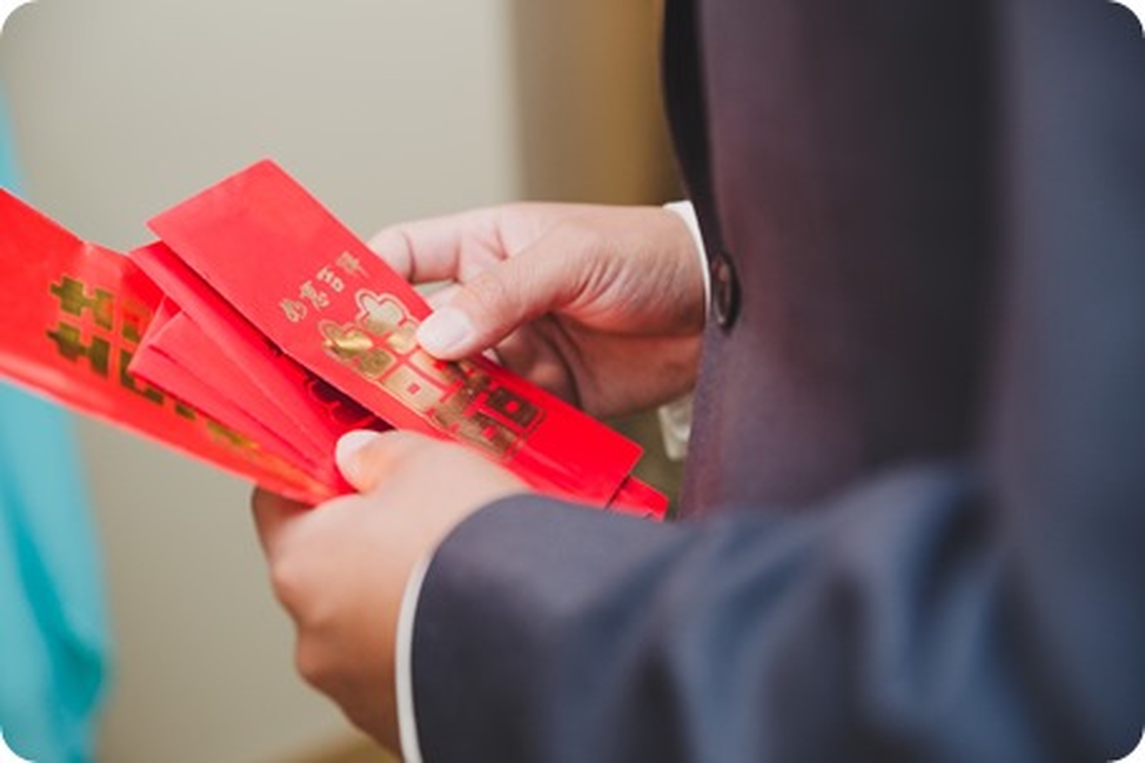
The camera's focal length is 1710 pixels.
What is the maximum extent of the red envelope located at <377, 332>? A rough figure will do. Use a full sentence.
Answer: The longest side of the red envelope located at <377, 332> is approximately 165 millimeters.
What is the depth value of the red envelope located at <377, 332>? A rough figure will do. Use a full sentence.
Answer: The red envelope located at <377, 332> is at a depth of 552 millimeters.
